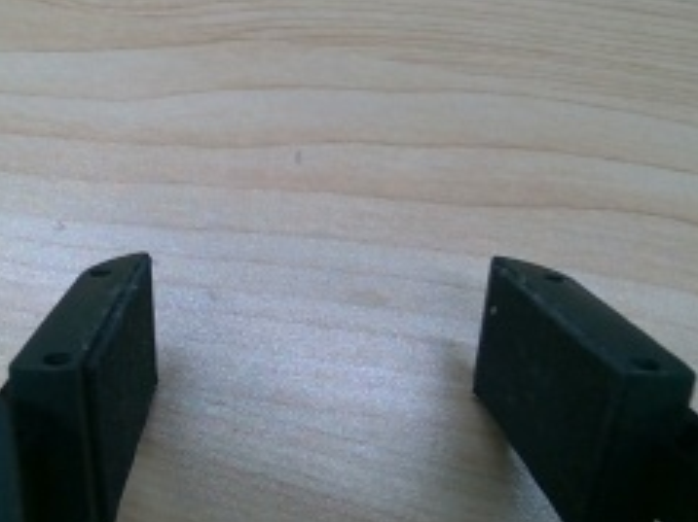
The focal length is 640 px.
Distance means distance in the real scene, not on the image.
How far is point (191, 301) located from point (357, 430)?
1.47 inches

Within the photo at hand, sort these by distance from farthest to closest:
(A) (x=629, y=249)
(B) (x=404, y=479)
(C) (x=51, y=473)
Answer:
1. (A) (x=629, y=249)
2. (B) (x=404, y=479)
3. (C) (x=51, y=473)

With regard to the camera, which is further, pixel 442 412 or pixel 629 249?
pixel 629 249

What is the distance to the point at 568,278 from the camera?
91mm

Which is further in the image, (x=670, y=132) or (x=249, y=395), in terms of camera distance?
(x=670, y=132)

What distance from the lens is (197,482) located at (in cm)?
9.7

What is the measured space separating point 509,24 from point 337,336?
3.71 inches

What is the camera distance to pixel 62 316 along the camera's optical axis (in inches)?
2.80

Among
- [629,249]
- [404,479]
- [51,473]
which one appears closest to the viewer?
[51,473]

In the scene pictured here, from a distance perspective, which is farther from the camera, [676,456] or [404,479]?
[404,479]

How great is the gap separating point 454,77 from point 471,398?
0.08m

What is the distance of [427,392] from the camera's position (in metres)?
0.11

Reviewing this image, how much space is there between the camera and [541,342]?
0.268 feet

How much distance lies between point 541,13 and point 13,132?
0.13m

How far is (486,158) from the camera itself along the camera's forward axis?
138mm

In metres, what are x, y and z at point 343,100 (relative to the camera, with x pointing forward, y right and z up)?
(0.142, -0.002, 0.035)

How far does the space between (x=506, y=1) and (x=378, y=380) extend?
107 millimetres

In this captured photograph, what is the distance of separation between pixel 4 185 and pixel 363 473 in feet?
0.29

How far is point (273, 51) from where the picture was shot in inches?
5.83

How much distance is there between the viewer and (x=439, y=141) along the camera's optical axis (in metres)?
0.14

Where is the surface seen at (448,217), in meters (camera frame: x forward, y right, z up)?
(0.129, 0.019, 0.009)

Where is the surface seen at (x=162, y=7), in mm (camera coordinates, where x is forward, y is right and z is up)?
(152, -46, 62)

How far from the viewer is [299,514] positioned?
0.10m
